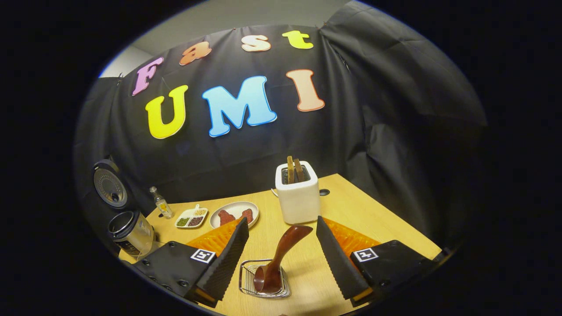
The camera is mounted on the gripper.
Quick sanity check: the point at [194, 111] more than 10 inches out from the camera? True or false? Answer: true
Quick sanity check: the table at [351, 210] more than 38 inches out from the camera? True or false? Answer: false
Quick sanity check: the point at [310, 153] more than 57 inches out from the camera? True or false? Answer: false
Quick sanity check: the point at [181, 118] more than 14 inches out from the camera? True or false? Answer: true
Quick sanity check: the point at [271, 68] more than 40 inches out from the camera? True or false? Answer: false
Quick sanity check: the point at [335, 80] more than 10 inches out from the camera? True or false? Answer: true
